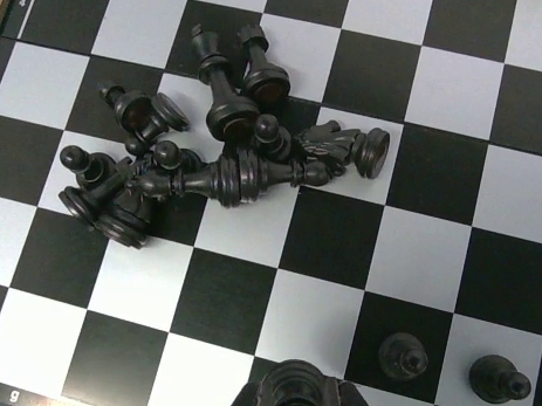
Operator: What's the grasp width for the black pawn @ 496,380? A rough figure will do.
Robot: 14 millimetres
